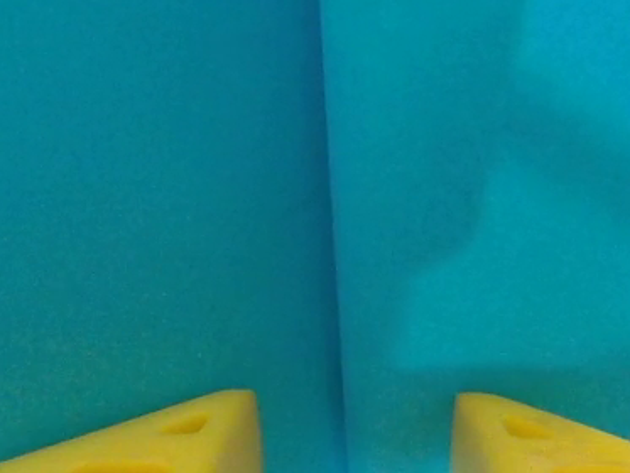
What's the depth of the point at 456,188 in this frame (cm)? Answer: 9.2 centimetres
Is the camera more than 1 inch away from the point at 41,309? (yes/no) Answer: yes
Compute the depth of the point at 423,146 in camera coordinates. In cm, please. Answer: 9.0 centimetres
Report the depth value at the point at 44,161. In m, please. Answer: 0.072 metres
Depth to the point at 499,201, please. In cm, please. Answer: 9.3 centimetres
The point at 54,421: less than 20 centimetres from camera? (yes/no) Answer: yes
